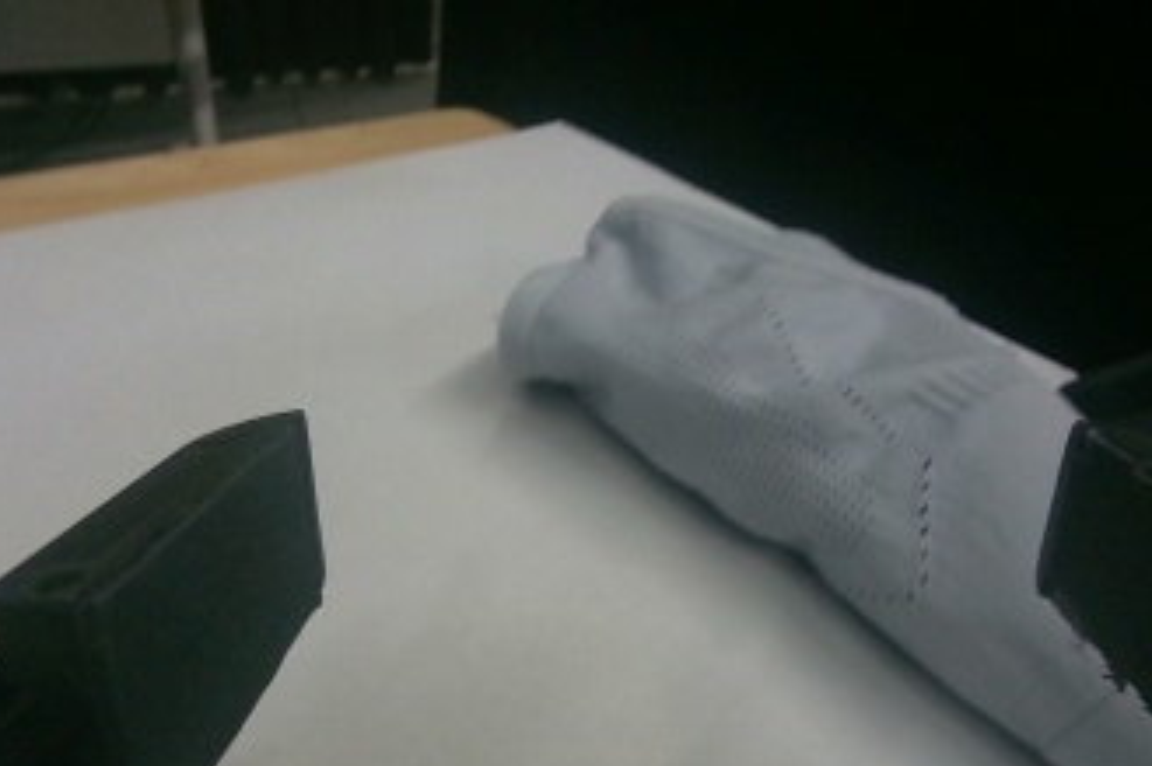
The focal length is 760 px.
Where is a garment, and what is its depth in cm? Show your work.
Position in the image: (807, 389)
Endpoints: (852, 603), (1024, 369)
Apparent span = sqrt((1024 - 852)**2 + (603 - 369)**2) = 290 px
Physical span ~ 8.9 cm
Distance from the camera = focal length * physical span / apparent span = 760 * 8.9 / 290 = 23.3 cm
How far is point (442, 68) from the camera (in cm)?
140.3
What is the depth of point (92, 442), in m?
0.244
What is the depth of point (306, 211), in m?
0.389
